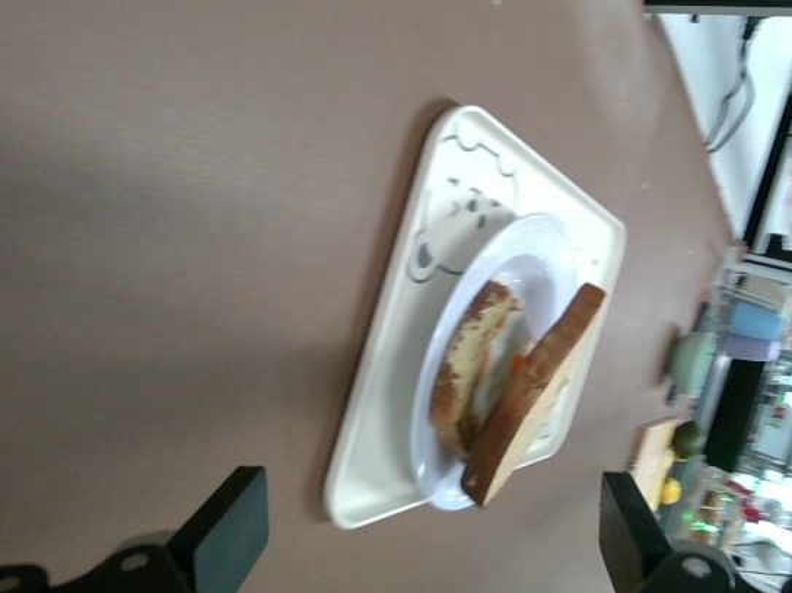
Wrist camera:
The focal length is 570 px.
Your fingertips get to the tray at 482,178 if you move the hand one inch right, five inches up and nine inches forward.
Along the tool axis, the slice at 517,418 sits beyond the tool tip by six inches.
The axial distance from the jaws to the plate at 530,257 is ten inches.
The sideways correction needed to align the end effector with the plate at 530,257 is two inches right.
